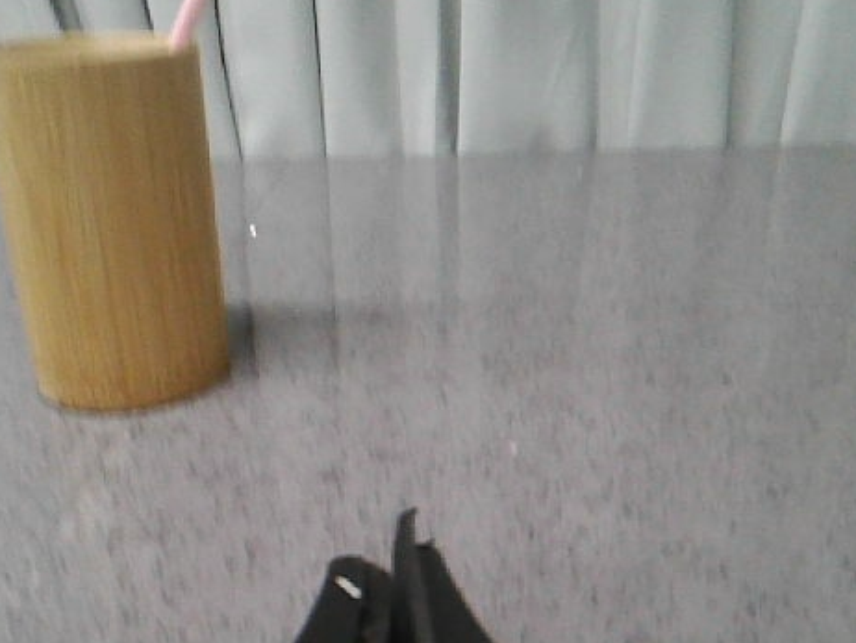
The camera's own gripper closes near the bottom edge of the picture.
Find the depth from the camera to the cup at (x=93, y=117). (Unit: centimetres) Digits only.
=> 31.3
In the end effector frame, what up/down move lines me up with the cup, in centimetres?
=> 4.3 up
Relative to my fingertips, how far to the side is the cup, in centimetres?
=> 9.9 to the left
